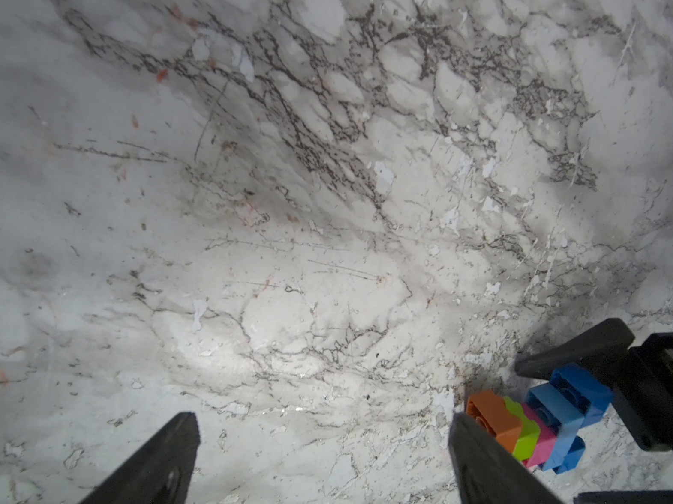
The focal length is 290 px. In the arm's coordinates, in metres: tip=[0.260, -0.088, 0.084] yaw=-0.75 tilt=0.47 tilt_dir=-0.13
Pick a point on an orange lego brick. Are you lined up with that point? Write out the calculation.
Orange lego brick: at (485, 404)
Where the gripper would land: (268, 332)
Gap right in the image ~ 0.151 m
Gap up in the image ~ -0.068 m
Image right, in the arm's axes = (cos(yaw), sin(yaw)) = (cos(-0.75), sin(-0.75)) = (0.732, -0.682)
Image up, in the arm's axes = (-sin(yaw), cos(yaw)) = (0.682, 0.732)
Move = gap right * image right + gap up * image up = 0.151 * (0.732, -0.682) + (-0.068) * (0.682, 0.732) = (0.064, -0.153) m
Target = tip + move = (0.260, -0.088) + (0.064, -0.153) = (0.324, -0.241) m
Length of the move = sqrt(0.064**2 + (-0.153)**2) = 0.166 m
Lined up (within 0.02 m)? 0.166 >= 0.02, so no
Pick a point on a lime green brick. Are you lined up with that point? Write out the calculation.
Lime green brick: at (530, 430)
Where the gripper would land: (268, 332)
Gap right in the image ~ 0.172 m
Gap up in the image ~ -0.080 m
Image right, in the arm's axes = (cos(yaw), sin(yaw)) = (cos(-0.75), sin(-0.75)) = (0.732, -0.682)
Image up, in the arm's axes = (-sin(yaw), cos(yaw)) = (0.682, 0.732)
Move = gap right * image right + gap up * image up = 0.172 * (0.732, -0.682) + (-0.080) * (0.682, 0.732) = (0.071, -0.176) m
Target = tip + move = (0.260, -0.088) + (0.071, -0.176) = (0.331, -0.264) m
Length of the move = sqrt(0.071**2 + (-0.176)**2) = 0.190 m
Lined up (within 0.02 m)? 0.190 >= 0.02, so no
